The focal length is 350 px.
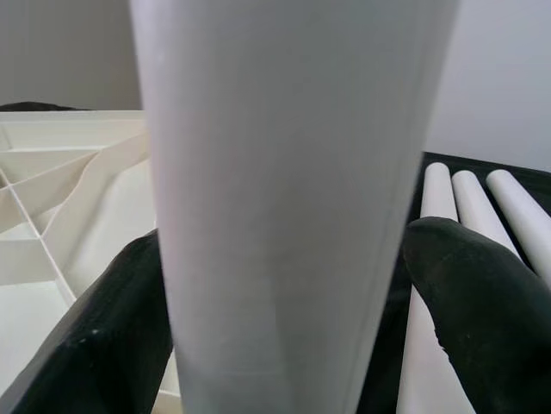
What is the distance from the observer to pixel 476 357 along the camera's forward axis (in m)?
0.065

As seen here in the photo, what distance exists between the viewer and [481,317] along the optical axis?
0.215ft

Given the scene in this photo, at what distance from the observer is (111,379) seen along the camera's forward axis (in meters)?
0.058

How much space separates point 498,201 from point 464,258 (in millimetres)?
355

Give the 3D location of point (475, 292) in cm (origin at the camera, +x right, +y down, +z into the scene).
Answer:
(3.9, 1.7, 6.7)

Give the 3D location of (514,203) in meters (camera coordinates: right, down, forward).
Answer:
(0.234, 0.001, 0.339)

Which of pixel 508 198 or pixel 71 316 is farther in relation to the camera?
pixel 508 198

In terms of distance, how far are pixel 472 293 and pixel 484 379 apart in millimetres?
15

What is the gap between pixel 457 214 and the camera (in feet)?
1.120

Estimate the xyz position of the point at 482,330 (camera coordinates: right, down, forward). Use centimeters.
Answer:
(3.9, 2.4, 6.5)

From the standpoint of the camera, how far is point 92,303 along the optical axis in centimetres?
6.1

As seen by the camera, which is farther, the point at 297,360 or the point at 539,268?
the point at 539,268

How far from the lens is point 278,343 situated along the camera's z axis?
0.062 m

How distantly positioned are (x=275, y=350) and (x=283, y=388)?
0.010 metres

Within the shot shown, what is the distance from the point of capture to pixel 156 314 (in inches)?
2.58

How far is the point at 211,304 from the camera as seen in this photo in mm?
60

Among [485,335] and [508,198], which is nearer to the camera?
[485,335]

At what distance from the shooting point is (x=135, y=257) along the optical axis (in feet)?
0.233

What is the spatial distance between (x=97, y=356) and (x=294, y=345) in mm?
33
